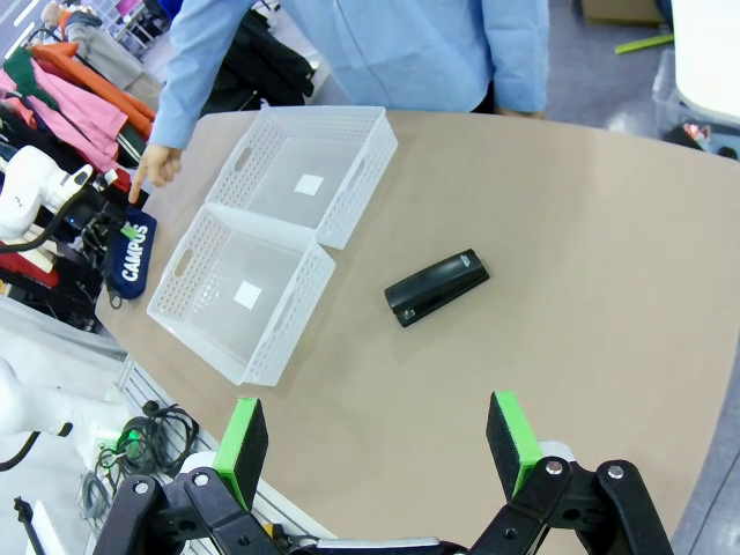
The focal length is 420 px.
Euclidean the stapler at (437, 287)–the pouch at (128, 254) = 28.0 in.
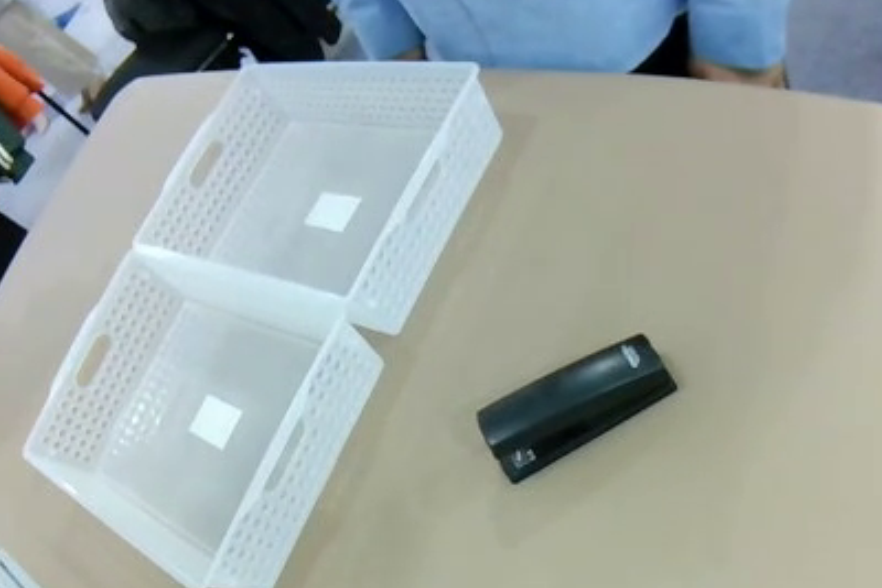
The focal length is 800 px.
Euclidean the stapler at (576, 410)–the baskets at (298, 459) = 7.6 in.
